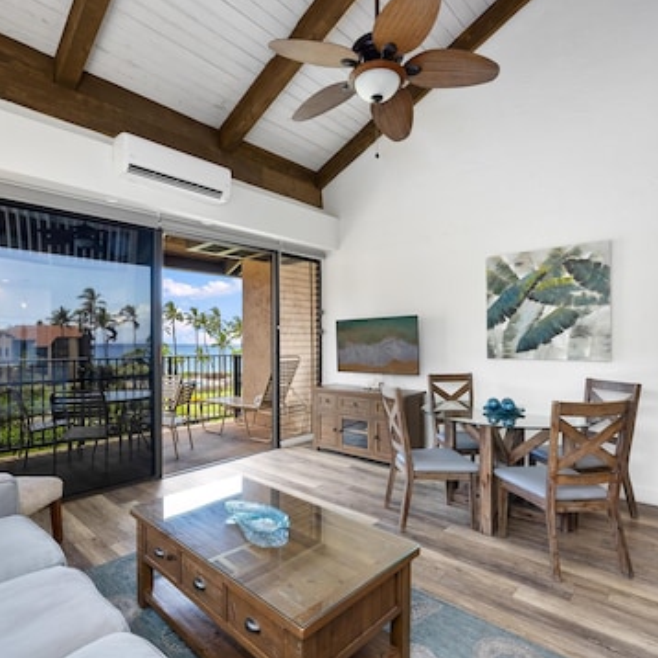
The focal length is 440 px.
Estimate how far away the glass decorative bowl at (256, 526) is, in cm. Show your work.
Endpoints: (225, 520), (289, 532)
Physical size ≈ 28.1 cm
Size in the image = √((289 − 225)² + (532 − 520)²) = 65 px
Distance = focal length × physical size / size in the image = 440 × 28.1 / 65 = 190.2 cm
